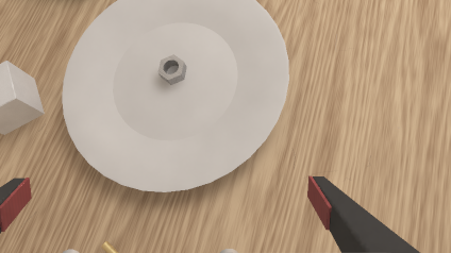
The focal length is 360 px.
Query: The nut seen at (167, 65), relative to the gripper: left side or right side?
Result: Left
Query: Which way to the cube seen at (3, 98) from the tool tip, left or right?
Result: Left
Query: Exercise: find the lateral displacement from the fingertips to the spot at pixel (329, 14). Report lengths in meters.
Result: Right by 0.152m
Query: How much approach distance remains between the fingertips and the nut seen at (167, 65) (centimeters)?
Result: 25.3cm
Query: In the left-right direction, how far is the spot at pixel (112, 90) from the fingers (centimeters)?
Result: Left by 8.1cm
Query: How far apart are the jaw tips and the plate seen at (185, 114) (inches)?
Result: 9.0in
